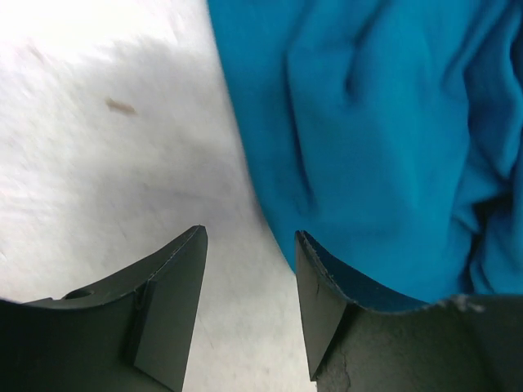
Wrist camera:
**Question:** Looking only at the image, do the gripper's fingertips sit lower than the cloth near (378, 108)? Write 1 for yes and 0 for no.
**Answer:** 1

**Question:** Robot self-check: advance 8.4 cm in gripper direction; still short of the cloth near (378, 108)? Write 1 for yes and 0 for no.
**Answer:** 0

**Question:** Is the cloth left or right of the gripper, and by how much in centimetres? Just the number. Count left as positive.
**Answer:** -6.0

